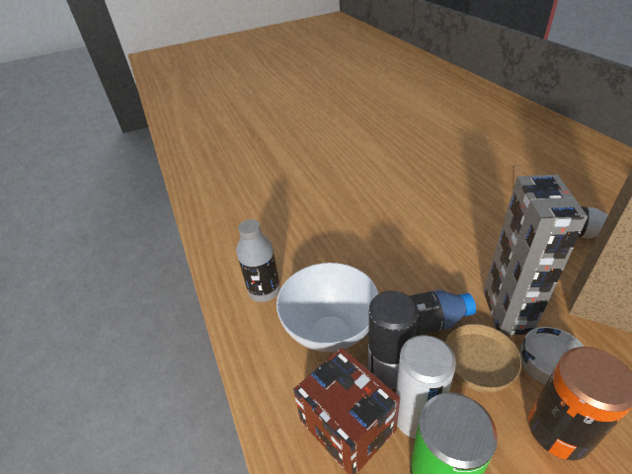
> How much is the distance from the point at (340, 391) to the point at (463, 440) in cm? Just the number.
13
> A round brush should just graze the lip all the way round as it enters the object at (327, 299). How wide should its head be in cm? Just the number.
13
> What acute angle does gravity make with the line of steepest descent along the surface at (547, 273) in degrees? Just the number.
0
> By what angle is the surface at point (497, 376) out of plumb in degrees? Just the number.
90
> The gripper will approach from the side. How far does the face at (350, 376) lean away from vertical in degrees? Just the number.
90
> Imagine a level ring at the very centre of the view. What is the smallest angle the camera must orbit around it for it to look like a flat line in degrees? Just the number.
42
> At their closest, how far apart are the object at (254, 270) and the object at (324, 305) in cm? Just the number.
4
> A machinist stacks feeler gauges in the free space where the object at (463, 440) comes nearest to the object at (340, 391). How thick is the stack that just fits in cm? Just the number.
3
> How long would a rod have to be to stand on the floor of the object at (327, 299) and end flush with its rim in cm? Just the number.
7
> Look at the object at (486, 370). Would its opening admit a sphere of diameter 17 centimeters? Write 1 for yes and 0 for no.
0
